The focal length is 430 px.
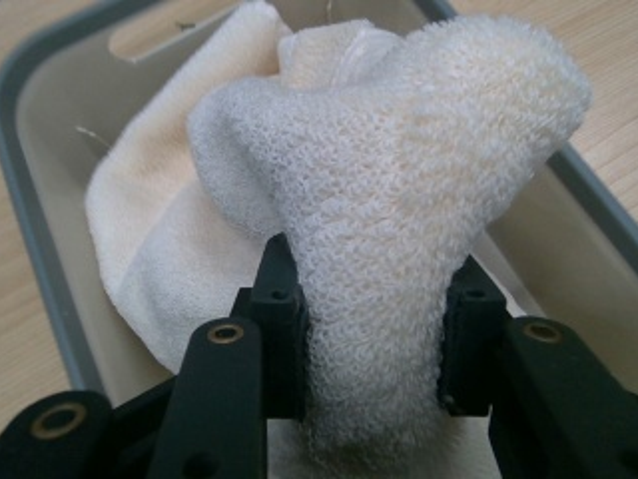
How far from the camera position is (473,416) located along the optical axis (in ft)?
0.278

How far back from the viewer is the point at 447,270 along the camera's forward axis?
0.087 m

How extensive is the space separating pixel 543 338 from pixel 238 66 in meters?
0.198

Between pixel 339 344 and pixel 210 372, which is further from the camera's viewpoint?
pixel 339 344

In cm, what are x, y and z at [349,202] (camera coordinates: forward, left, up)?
(8.5, -0.6, 0.7)

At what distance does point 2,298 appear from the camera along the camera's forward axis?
26.0 cm

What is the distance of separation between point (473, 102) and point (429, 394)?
0.059 metres

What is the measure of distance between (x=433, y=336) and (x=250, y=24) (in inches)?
7.62

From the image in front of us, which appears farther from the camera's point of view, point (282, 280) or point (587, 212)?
point (587, 212)

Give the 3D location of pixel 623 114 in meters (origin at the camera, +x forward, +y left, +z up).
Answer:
(0.247, -0.174, 0.071)

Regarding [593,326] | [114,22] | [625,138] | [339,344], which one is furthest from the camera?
[625,138]

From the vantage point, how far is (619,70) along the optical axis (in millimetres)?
255

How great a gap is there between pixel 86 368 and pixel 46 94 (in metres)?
0.141

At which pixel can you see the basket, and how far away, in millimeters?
(20, 170), 181 millimeters

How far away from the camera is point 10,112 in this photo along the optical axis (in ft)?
0.634

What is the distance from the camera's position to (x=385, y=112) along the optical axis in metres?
0.085

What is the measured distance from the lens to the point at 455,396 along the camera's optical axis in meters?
0.084

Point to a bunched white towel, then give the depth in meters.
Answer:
(391,188), 0.084 meters

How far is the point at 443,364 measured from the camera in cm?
8.6
